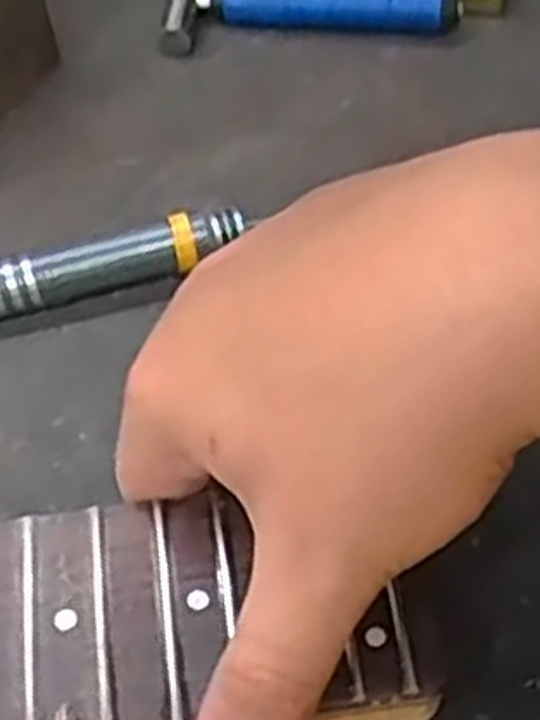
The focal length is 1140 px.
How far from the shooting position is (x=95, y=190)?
0.400 m

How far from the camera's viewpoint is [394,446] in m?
0.228

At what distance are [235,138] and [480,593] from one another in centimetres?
18.9

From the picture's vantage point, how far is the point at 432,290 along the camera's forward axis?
0.223 m

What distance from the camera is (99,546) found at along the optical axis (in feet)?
0.960

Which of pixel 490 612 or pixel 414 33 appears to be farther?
pixel 414 33

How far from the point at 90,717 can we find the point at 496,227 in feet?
0.483

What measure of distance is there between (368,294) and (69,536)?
0.364 feet

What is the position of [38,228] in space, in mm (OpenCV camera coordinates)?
(-75, -42, 392)

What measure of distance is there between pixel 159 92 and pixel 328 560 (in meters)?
0.235

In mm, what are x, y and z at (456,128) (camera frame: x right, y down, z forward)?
(67, -82, 413)

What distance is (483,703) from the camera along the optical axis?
28.9cm

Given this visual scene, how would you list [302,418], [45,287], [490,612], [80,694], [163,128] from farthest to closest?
[163,128] > [45,287] > [490,612] > [80,694] > [302,418]

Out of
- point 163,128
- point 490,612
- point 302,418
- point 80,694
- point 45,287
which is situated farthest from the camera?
point 163,128

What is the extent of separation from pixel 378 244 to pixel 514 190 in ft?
0.097

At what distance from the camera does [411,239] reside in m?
0.231

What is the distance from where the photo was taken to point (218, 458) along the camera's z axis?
10.06 inches

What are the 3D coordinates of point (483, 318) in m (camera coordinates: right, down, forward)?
(0.041, -0.008, 0.217)

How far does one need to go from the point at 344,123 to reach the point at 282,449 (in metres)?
0.203

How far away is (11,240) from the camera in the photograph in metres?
0.391

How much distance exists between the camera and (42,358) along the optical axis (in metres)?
0.364

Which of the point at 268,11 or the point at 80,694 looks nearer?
the point at 80,694

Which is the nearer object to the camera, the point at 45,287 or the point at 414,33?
the point at 45,287
